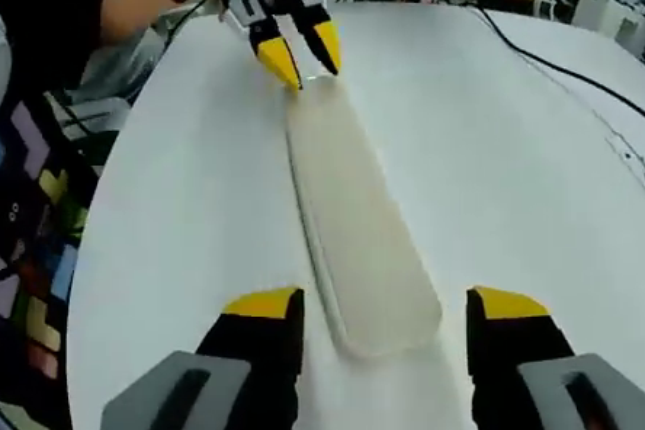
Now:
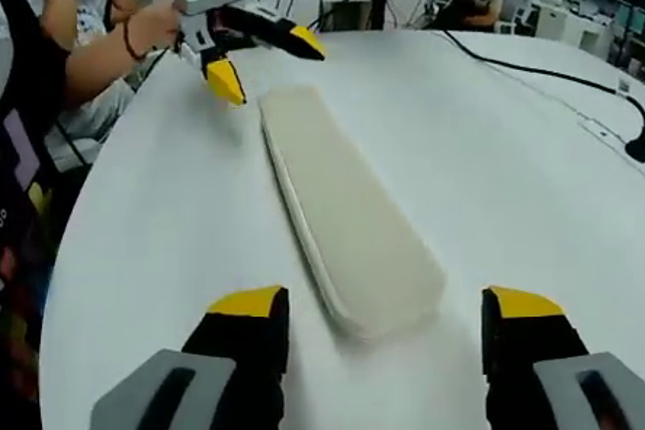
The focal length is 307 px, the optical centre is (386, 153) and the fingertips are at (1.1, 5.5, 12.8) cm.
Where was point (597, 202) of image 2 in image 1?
[606, 236]
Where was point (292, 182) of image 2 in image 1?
[306, 190]
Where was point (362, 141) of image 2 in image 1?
[385, 141]
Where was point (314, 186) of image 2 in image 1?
[327, 196]
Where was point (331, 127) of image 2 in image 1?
[355, 129]
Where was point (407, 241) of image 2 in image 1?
[408, 267]
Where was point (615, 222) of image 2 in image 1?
[617, 260]
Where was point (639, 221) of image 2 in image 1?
[642, 261]
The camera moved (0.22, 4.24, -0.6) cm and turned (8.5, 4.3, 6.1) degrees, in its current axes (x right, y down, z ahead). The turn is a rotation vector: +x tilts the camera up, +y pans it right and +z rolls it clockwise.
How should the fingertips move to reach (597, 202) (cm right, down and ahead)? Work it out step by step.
Match in image 1: (606, 236)
Lens distortion: too large to triangulate
Depth ≈ 22.3 cm
Right of the camera ≈ 18.8 cm
Down from the camera ≈ 4.4 cm
From the fingertips = (right, down, depth) - fingertips = (18.8, 4.4, 22.3) - (1.1, 5.5, 12.8) = (17.7, -1.1, 9.5) cm
Between the fingers? no
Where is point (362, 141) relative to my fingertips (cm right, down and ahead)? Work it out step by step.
Match in image 1: (385, 141)
Lens distortion: small
Corrected for the turn = (385, 141) rotated by (-8.5, -4.3, -6.1) degrees = (363, 188)
Disparity in y = 188 - 141 = 47 px
Pixels from centre = 188 - 153 = 35 px
Depth = (focal length · move down - pixels from centre · move ahead) / disparity = (307 · 4.24 - 35 · (-0.6)) / 47 = (1301.68 - (-21)) / 47 = 1322.68 / 47 = 28.1 cm
Right of the camera = (x - centre x) · depth / focal length = (362 - 386) · 28.1 / 307 = -2.2 cm
Down from the camera = (y - centre y) · depth / focal length = (141 - 153) · 28.1 / 307 = -1.1 cm
From the fingertips = (right, down, depth) - fingertips = (-2.2, -1.1, 28.1) - (1.1, 5.5, 12.8) = (-3.3, -6.6, 15.3) cm
Between the fingers? no
